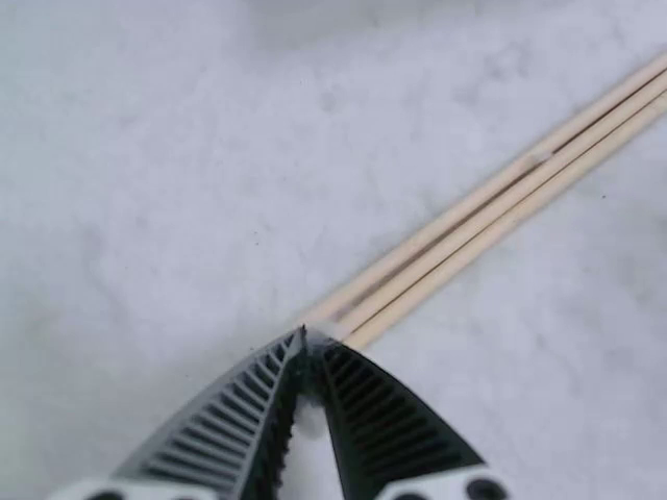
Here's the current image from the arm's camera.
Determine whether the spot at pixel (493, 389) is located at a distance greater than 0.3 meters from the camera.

No

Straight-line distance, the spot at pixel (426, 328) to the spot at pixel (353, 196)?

Roughly 0.050 meters

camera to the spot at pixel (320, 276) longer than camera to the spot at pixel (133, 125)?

No

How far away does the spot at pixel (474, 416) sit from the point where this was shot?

Roughly 0.132 meters

